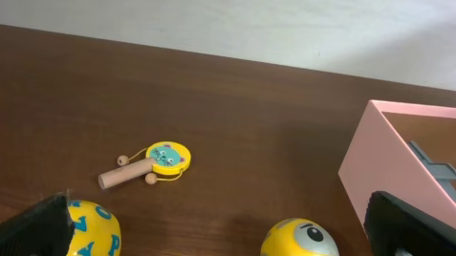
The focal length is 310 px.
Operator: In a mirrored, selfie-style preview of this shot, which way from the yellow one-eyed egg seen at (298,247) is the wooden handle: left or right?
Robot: right
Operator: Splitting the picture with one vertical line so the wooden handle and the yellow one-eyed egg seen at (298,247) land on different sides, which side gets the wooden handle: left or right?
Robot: left
